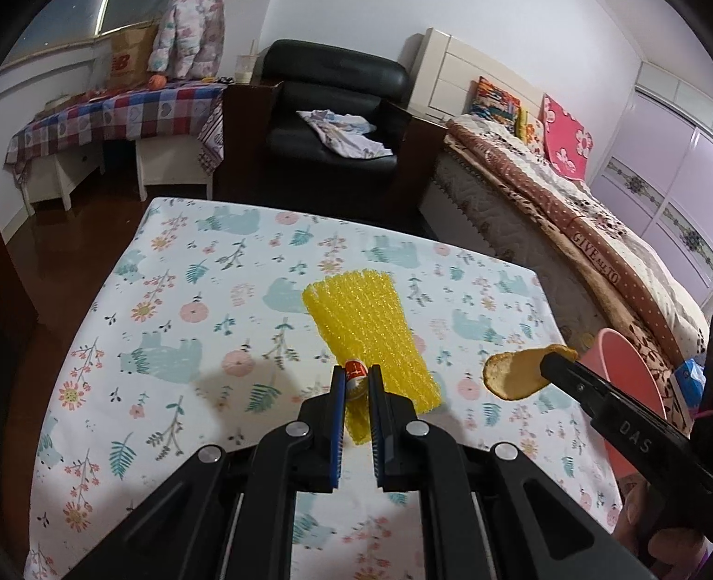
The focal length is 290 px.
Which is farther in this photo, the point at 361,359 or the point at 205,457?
the point at 361,359

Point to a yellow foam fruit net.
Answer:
(367, 327)

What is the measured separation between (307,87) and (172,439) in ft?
5.130

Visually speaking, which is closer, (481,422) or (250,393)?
(250,393)

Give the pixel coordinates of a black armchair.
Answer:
(332, 108)

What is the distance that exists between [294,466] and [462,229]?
109.6cm

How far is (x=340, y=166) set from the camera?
1049mm

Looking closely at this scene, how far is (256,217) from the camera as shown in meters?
0.286

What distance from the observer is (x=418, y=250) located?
328 millimetres

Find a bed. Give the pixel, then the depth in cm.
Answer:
(569, 211), 65.2 cm

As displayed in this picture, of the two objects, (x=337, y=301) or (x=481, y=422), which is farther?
(x=481, y=422)

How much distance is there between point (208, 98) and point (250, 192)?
452 millimetres

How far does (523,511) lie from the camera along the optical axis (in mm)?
40

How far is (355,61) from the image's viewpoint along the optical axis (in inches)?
47.42

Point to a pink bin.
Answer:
(625, 383)

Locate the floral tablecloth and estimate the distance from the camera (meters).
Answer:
[184,313], 0.194 meters

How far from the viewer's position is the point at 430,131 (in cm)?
103.8

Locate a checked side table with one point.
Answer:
[109,113]

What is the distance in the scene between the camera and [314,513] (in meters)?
0.125

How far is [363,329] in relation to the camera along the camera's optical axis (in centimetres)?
13.2

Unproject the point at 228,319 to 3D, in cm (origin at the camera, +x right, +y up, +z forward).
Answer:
(-9.9, -2.2, 20.4)

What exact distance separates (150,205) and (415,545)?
0.395 m

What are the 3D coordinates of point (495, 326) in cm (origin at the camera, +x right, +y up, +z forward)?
(15.0, -3.9, 28.2)
